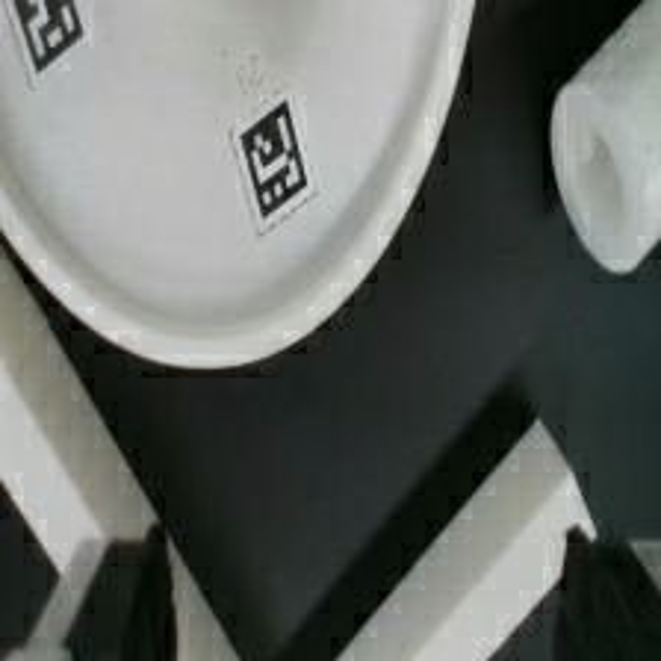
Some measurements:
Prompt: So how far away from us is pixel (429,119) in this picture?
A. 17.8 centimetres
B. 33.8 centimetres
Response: A

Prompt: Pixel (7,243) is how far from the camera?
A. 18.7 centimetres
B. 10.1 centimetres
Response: A

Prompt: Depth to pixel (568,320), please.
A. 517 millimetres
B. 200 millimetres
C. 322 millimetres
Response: B

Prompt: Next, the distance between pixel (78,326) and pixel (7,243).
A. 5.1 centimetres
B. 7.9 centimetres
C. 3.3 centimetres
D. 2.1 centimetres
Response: C

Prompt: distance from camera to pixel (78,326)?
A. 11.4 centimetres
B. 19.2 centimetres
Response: B

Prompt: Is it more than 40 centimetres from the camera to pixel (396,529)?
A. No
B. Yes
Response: A

